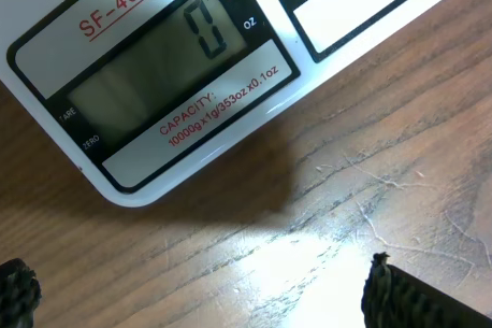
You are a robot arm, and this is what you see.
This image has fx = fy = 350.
What do the fingertips have to move, sideways, up/down and forward/back, to reach the white scale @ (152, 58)? Report lengths in m. A rough figure will do. Return JSON. Count left and down and forward as positive.
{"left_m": 0.01, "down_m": -0.05, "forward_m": 0.03}
